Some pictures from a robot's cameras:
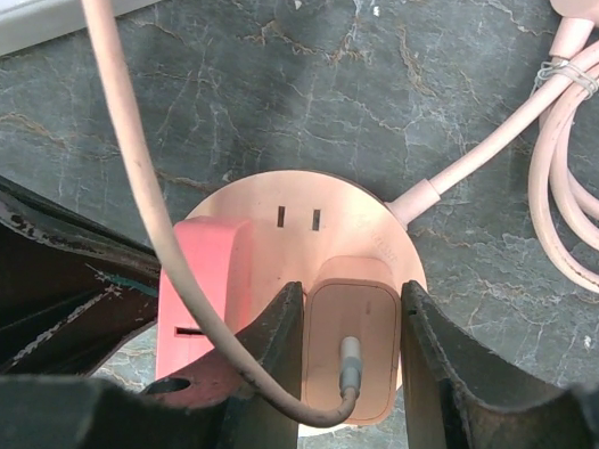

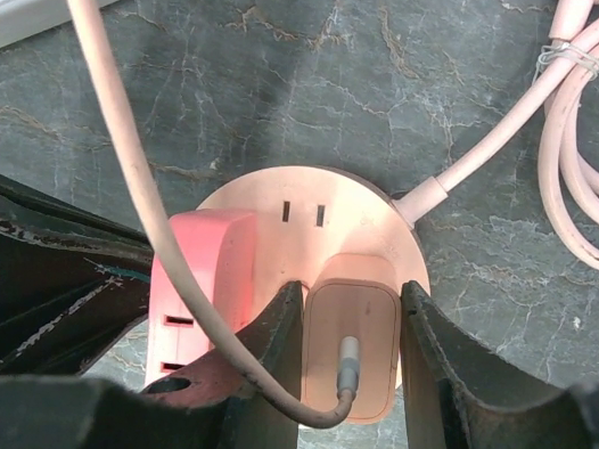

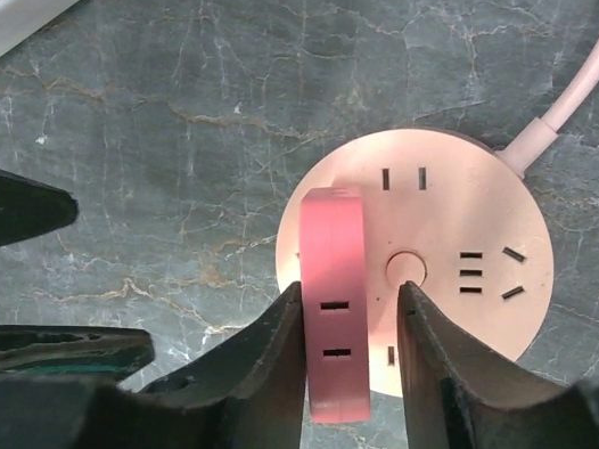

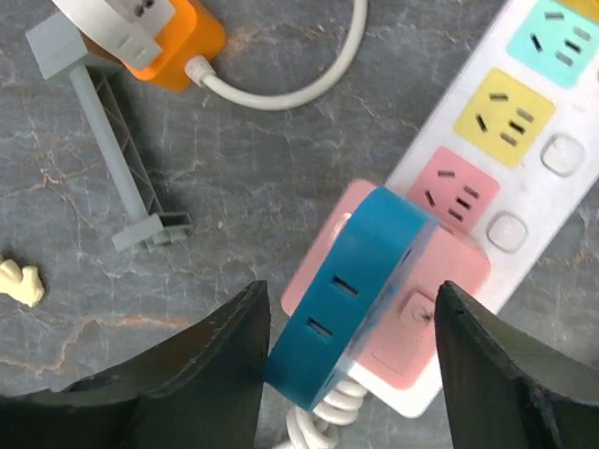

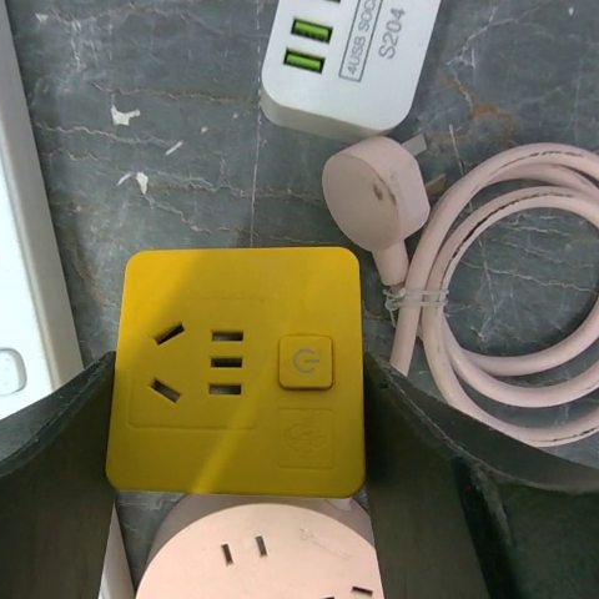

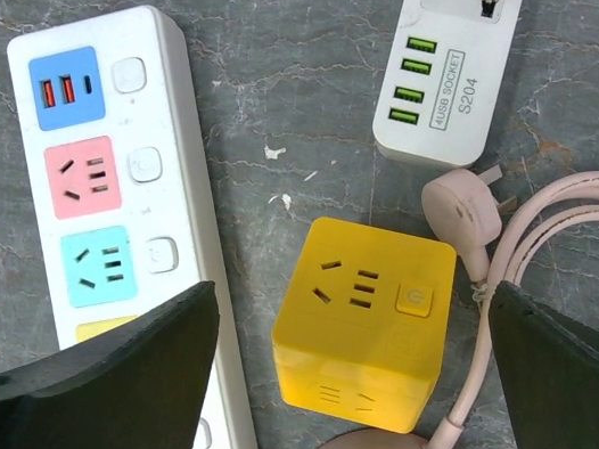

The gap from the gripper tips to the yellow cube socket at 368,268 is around 1.4in.
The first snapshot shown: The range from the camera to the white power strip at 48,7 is 6.7in.
